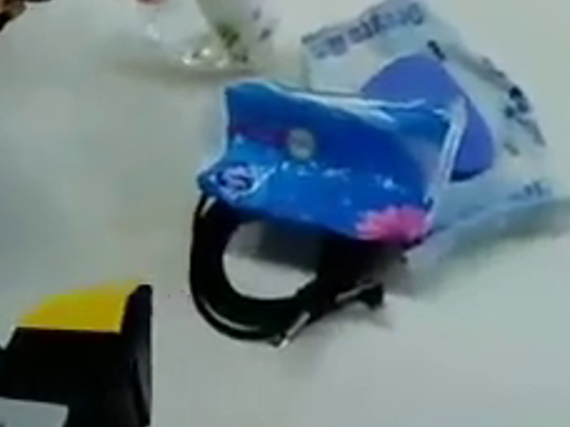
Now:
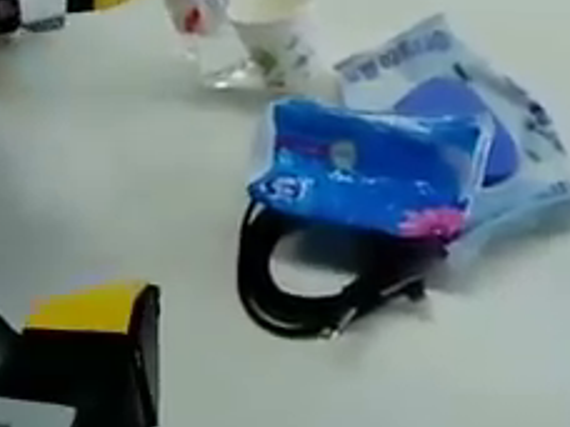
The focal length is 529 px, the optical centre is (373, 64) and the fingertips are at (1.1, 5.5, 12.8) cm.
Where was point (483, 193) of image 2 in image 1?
[452, 190]
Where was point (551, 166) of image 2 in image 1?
[528, 160]
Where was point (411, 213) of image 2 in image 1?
[370, 213]
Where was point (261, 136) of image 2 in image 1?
[213, 121]
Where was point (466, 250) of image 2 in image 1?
[430, 254]
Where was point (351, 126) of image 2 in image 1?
[309, 112]
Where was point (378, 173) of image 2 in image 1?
[339, 164]
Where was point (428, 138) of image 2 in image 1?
[393, 127]
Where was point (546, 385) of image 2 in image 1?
[515, 399]
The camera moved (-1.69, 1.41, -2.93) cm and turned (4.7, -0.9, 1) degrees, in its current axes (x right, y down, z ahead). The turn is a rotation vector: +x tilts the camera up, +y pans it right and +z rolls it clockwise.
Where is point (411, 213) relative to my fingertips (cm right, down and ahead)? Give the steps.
In image 1: (370, 213)
Lens distortion: small
Corrected for the turn = (370, 213) rotated by (-4.7, 0.9, -1) degrees = (381, 261)
Parallax in y = 261 − 213 = 48 px
Pixels from centre = 261 − 64 = 197 px
Depth = (focal length × move down − pixels from centre × move ahead) ÷ parallax = (529 × 1.41 − 197 × (-2.93)) ÷ 48 = (745.89 − (-577.21)) ÷ 48 = 1323.1 ÷ 48 = 27.6 cm
Right of the camera ≈ 2.0 cm
Down from the camera ≈ 8.0 cm
From the fingertips = (right, down, depth) − fingertips = (2.0, 8.0, 27.6) − (1.1, 5.5, 12.8) = (0.9, 2.5, 14.8) cm
Between the fingers? no
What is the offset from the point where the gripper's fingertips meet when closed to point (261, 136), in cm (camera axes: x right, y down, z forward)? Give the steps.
In image 1: (213, 121)
Lens distortion: too large to triangulate
Estimated depth ≈ 32.7 cm
Right of the camera ≈ -7.1 cm
Down from the camera ≈ 4.6 cm
From the fingertips = (right, down, depth) − fingertips = (-7.1, 4.6, 32.7) − (1.1, 5.5, 12.8) = (-8.2, -0.9, 19.9) cm
Between the fingers? no
